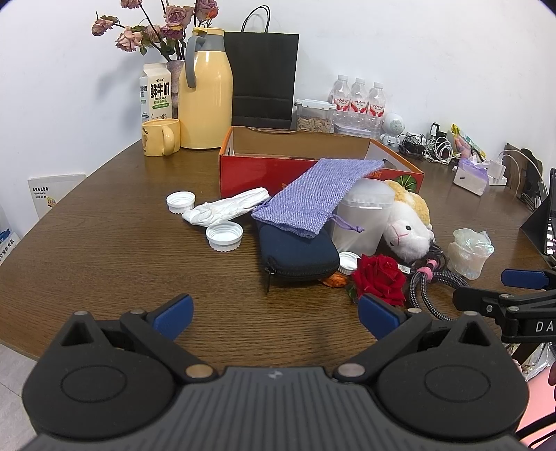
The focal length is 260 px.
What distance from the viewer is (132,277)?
23.2 cm

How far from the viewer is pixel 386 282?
217mm

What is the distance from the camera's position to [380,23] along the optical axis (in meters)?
0.605

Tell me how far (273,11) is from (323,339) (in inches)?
34.46

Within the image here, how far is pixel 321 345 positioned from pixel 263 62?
701 millimetres

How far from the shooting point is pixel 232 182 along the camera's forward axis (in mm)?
354

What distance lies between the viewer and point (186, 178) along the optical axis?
44.1cm

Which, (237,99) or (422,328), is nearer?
(422,328)

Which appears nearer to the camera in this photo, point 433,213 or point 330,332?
point 330,332

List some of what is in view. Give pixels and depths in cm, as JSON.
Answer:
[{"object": "table", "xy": [104, 250], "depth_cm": 26.0}]

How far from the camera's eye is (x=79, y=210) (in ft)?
1.071

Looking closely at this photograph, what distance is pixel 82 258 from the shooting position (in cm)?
24.2

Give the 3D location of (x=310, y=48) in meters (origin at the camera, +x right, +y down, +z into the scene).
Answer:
(0.108, -0.586, 0.669)

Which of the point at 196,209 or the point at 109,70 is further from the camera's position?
the point at 109,70

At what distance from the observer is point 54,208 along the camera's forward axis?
32.7 centimetres

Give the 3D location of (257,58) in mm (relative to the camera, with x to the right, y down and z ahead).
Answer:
(-53, -481, 600)

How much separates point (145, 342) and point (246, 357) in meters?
0.125

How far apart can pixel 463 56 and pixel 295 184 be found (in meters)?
1.006
